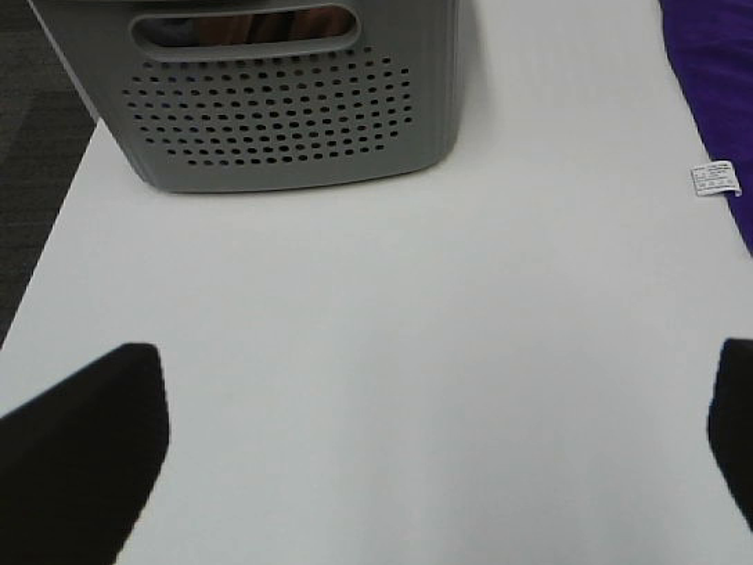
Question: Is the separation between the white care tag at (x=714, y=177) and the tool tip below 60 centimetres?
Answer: Yep.

